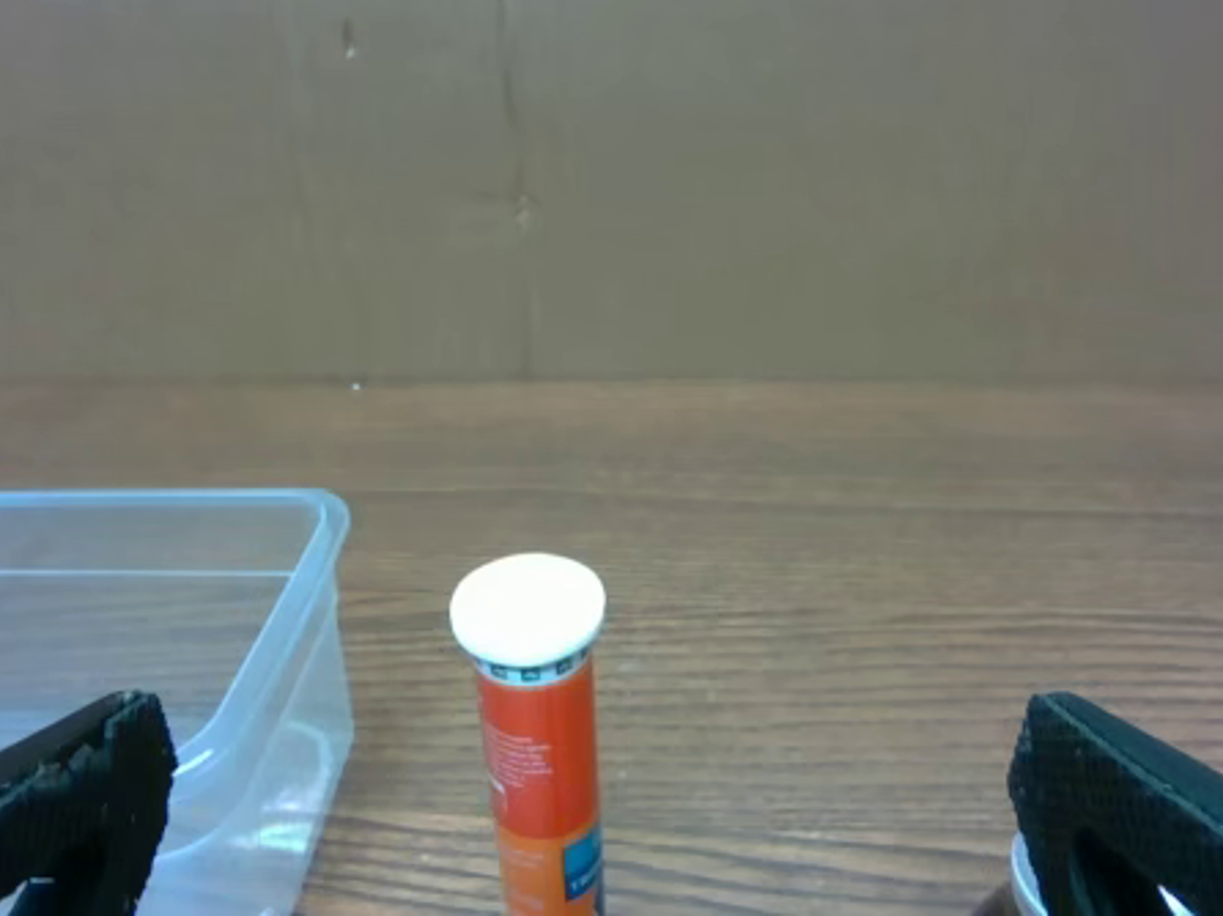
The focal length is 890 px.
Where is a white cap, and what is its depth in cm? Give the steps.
Pixel: (527, 601)
Edges: (451, 611), (601, 611)
Span in the image = 601 - 451 = 150 px
Physical span ≈ 3.3 cm
Distance from the camera = focal length · physical span / span in the image = 890 · 3.3 / 150 = 19.6 cm
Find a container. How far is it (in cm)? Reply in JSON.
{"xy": [4, 604], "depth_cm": 35.3}
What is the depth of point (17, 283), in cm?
65.1
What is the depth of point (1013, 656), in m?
0.366
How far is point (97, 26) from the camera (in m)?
0.562
